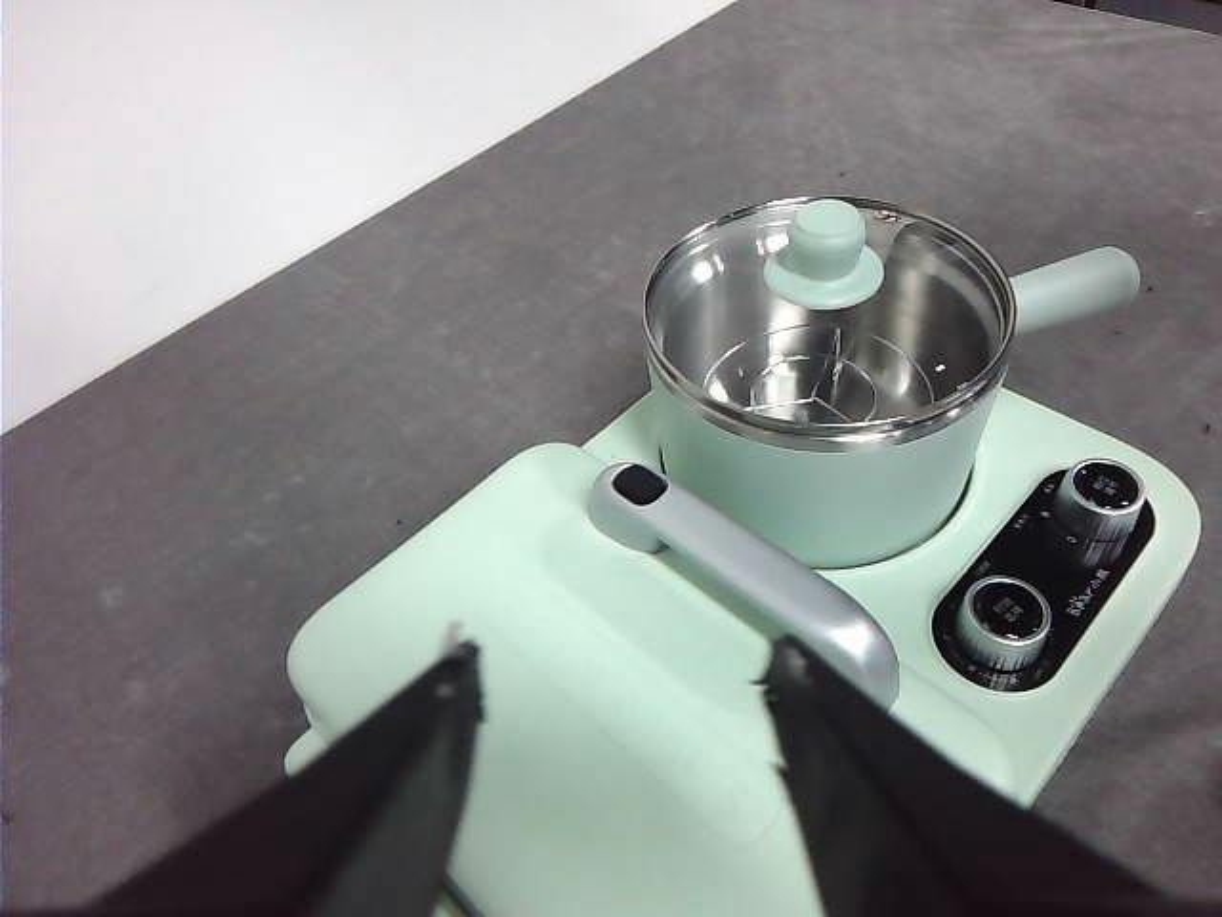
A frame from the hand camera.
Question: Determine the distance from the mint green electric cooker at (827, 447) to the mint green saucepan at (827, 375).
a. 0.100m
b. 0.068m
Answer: a.

